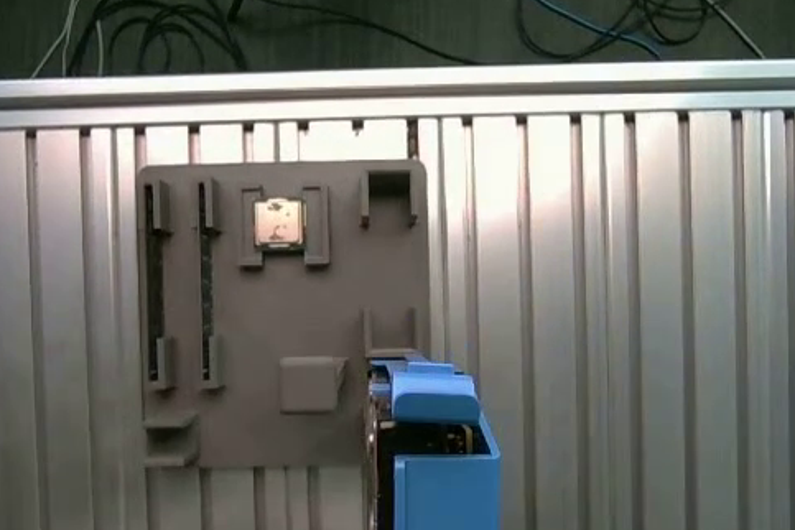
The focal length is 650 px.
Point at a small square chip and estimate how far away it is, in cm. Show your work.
Position in the image: (282, 224)
Edges: (278, 198), (278, 249)
Apparent size = 249 - 198 = 51 px
Actual size ≈ 3.6 cm
Depth = focal length × actual size / apparent size = 650 × 3.6 / 51 = 45.9 cm
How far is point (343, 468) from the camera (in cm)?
47.9
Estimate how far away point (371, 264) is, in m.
0.470
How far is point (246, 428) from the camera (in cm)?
47.2
